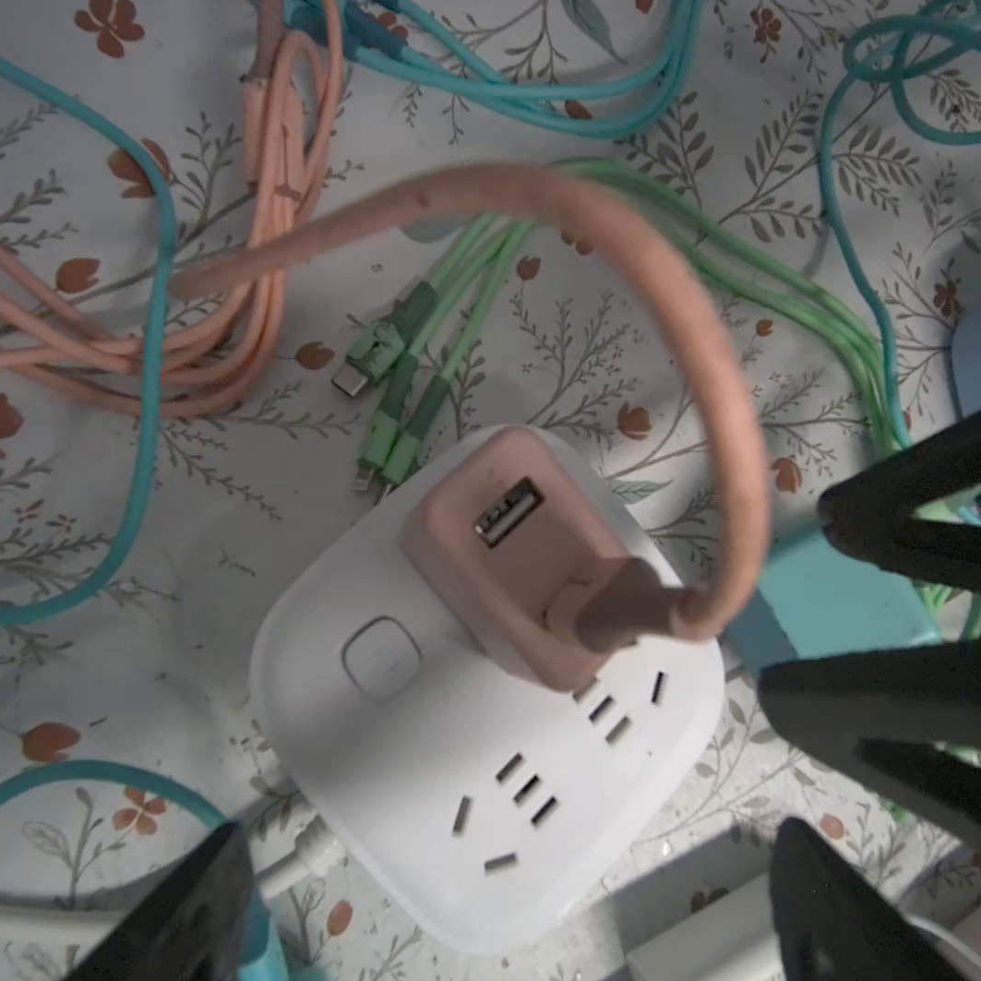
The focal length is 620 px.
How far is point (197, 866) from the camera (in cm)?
8.2
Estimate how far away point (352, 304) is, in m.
0.18
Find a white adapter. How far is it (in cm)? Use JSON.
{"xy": [486, 788], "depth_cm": 14.3}
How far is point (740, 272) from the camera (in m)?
0.21
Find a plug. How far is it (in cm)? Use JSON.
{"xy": [505, 538], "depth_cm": 10.3}
